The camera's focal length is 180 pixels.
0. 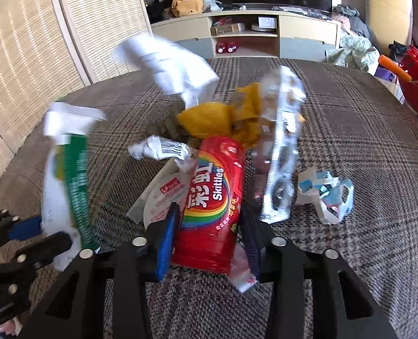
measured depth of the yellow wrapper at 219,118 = 13.4 cm.
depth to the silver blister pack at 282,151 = 11.1 cm.
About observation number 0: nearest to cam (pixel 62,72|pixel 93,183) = Pixel 93,183.
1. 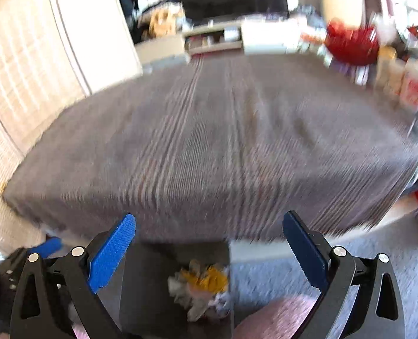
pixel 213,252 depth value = 27.1 cm.
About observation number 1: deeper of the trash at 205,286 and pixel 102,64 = Pixel 102,64.
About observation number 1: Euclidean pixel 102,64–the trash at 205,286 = 107.1 cm.
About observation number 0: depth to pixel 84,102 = 35.4 cm.
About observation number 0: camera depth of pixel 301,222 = 12.3 cm.
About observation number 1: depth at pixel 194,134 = 23.1 cm.
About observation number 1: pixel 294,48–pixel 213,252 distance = 165.4 cm.
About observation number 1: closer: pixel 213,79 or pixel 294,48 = Pixel 213,79.
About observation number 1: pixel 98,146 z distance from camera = 26.9 cm.
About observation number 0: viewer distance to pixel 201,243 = 9.2 cm.
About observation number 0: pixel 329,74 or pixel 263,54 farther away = Pixel 263,54.
